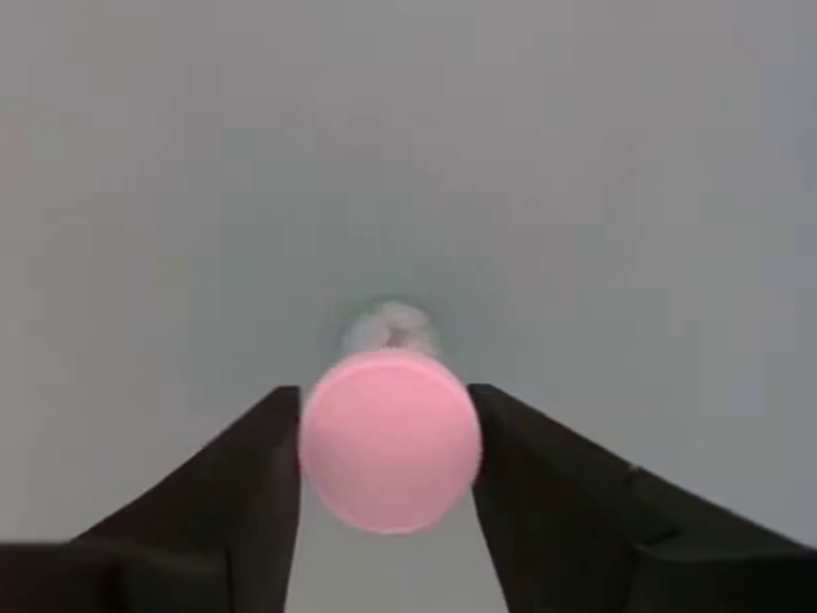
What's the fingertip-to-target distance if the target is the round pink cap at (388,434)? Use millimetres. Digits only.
20
